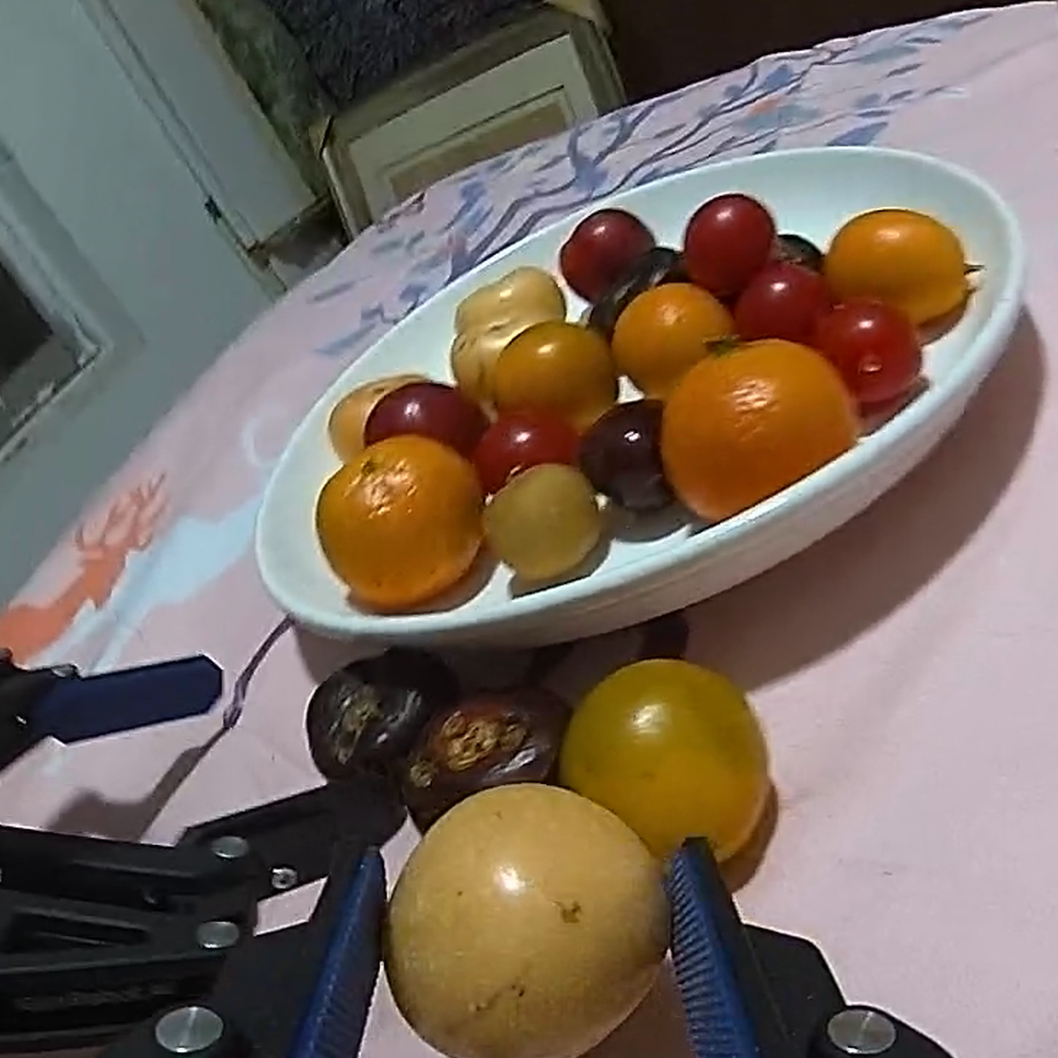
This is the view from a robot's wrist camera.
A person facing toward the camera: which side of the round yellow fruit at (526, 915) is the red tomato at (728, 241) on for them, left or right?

left

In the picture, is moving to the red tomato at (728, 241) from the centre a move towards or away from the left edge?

away from

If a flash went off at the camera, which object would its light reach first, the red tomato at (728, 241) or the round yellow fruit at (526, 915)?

the round yellow fruit

